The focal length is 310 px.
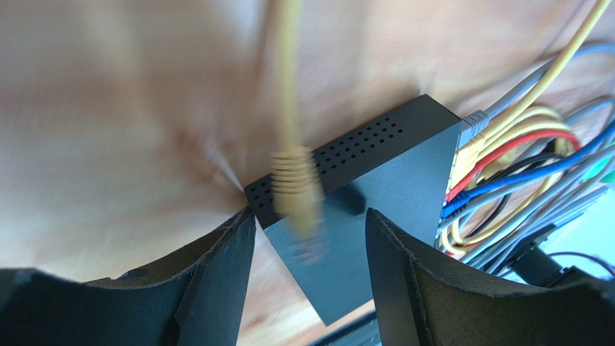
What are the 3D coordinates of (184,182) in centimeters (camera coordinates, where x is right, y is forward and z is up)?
(-5.1, 12.4, -0.3)

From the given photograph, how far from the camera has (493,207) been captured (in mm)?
352

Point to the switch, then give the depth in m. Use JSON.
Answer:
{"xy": [390, 194], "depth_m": 0.158}

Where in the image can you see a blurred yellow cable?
[295,191]

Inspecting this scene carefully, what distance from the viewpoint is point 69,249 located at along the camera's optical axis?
117 mm

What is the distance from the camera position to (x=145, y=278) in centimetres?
6.4

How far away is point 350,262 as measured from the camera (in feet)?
0.611

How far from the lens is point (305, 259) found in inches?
6.30

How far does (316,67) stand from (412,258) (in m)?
0.077

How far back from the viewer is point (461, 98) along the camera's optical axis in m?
0.180

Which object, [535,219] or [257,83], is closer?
[257,83]

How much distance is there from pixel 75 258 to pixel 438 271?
133 millimetres

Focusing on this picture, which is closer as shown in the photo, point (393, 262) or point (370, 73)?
point (393, 262)

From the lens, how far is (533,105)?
23.4cm

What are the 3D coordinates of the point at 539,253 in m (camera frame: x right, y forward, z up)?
(0.405, 0.548, -0.137)

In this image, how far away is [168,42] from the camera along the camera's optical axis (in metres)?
0.089

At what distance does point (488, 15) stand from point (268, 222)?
0.464ft

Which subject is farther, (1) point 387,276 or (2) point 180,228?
(2) point 180,228
